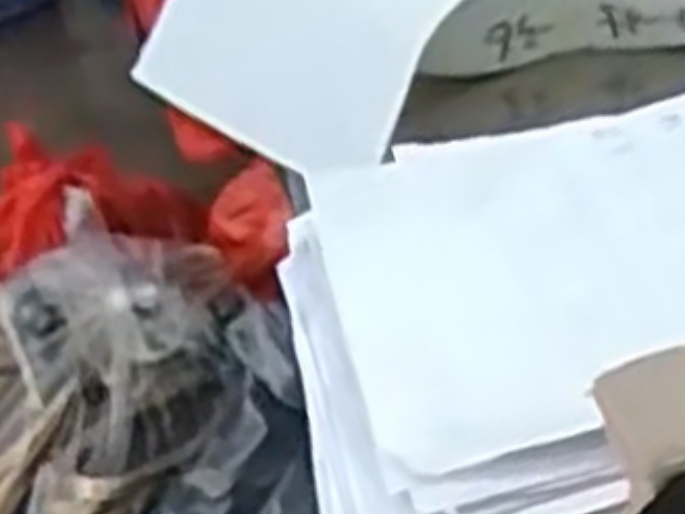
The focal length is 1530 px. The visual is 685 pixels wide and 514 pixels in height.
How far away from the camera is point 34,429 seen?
1257 millimetres

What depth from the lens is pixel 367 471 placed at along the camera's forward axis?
424 millimetres

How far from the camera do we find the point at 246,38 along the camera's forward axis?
567mm

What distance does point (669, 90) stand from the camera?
21.44 inches

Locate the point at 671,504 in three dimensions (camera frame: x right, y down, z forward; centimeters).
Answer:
(7.4, 5.6, 34.0)

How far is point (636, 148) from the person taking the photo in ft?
1.649

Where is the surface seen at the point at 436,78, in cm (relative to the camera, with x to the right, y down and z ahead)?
(3.6, -6.8, 57.6)

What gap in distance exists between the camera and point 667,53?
0.572 meters

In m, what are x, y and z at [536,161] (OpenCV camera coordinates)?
(0.065, -0.032, 0.506)

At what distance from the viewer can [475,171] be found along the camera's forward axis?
50.5 centimetres

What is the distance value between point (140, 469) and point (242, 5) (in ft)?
2.397

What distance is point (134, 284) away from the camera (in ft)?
4.295

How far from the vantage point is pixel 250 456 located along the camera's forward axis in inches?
49.30
